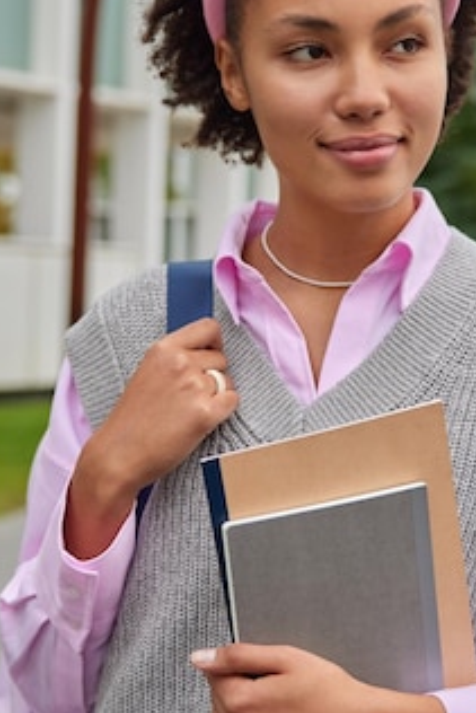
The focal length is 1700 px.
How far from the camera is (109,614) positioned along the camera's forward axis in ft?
5.17

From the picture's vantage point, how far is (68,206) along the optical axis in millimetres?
18987

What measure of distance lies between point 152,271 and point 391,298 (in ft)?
0.82

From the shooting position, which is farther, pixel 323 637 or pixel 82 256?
pixel 82 256

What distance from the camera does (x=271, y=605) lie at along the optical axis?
1391 mm

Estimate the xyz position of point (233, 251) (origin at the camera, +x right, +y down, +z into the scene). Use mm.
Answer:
(-4, -102, 1654)

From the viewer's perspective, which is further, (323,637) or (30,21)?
(30,21)

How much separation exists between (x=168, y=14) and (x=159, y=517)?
1.82ft

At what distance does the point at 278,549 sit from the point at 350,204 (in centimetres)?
34

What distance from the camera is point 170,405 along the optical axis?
1.49 m

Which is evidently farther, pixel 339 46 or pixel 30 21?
pixel 30 21

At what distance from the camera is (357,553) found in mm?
1400

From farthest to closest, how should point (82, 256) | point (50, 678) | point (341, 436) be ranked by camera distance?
point (82, 256) > point (50, 678) > point (341, 436)

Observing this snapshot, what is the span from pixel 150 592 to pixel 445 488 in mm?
309

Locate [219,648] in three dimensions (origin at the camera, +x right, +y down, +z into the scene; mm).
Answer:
(-14, 239, 1407)

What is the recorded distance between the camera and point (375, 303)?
1589 mm

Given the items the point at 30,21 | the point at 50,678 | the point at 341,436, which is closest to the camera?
the point at 341,436

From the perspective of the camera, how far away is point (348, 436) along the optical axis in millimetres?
1374

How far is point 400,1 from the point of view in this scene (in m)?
1.48

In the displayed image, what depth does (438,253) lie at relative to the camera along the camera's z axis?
1601 millimetres

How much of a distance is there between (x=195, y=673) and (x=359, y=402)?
0.28 metres

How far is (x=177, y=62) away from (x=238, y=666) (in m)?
0.69

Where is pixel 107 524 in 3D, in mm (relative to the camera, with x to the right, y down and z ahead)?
(-116, 149, 1525)
